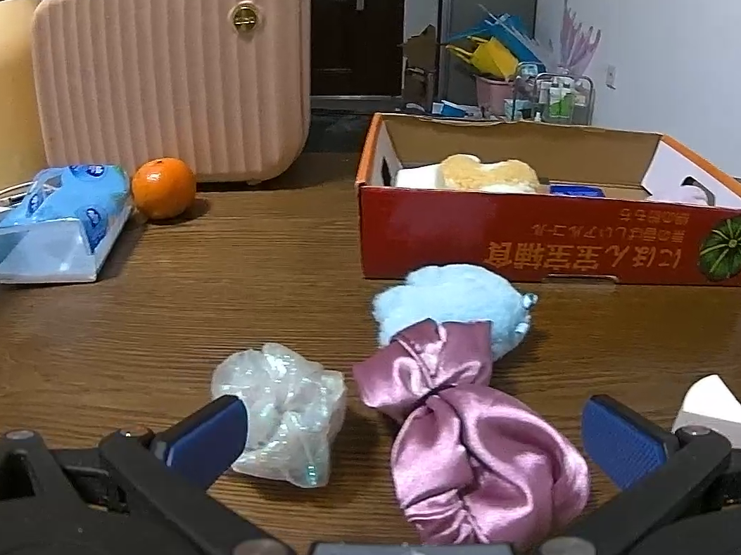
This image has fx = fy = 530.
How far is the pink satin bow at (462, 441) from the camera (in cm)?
20.6
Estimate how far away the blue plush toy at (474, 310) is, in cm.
31.1
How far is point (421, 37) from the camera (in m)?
4.163
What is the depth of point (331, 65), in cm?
453.4
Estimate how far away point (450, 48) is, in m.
2.698
